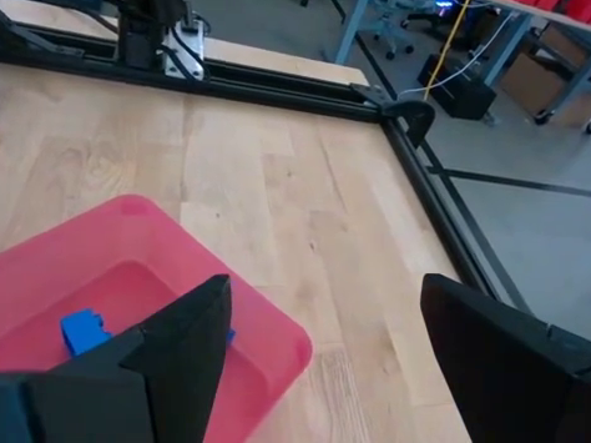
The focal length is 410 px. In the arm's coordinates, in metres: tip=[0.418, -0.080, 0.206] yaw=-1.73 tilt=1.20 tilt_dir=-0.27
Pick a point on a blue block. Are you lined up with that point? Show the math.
Blue block: at (81, 325)
Where the gripper would land if it went straight down: below the picture
Offset right in the picture ≈ -0.104 m
Offset up in the picture ≈ 0.078 m
Picture right, in the arm's axes = (cos(yaw), sin(yaw)) = (cos(-1.73), sin(-1.73)) = (-0.159, -0.987)
Picture up, in the arm's axes = (-sin(yaw), cos(yaw)) = (0.987, -0.159)
Move = offset right × picture right + offset up × picture up = -0.104 × (-0.159, -0.987) + 0.078 × (0.987, -0.159) = (0.094, 0.090) m
New position = tip + move = (0.418, -0.080) + (0.094, 0.090) = (0.512, 0.010) m
Distance to move = √(0.094² + 0.090²) = 0.130 m
Lined up (within 0.02 m)? 0.130 ≥ 0.02, so no
